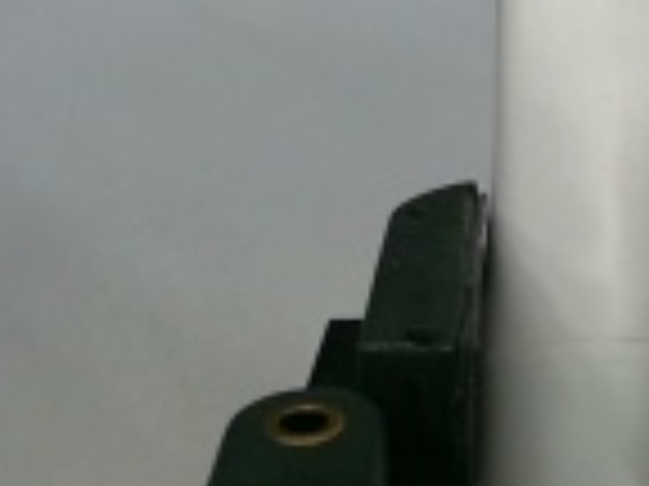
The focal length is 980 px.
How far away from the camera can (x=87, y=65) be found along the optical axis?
342 millimetres

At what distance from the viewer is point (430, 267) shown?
0.239 feet

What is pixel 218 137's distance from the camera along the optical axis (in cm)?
30.2

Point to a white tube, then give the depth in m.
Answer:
(588, 155), 0.081 m

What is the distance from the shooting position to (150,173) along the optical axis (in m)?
0.294

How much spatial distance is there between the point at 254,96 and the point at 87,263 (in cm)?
8.0

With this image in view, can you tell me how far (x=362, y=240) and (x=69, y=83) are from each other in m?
0.129

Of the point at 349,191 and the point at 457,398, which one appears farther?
the point at 349,191

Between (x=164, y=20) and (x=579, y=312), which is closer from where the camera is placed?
(x=579, y=312)

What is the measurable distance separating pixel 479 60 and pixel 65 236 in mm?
136

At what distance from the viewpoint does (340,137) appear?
29.4 centimetres

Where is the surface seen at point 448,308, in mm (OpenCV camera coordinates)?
(9, 4, 66)

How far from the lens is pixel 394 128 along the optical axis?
0.964ft

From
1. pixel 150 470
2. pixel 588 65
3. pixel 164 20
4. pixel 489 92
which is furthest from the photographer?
pixel 164 20

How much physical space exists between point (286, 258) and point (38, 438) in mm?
71

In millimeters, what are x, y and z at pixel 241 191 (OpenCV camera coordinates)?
(-22, -15, 281)

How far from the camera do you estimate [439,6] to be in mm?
343

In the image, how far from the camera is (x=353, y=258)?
255 mm
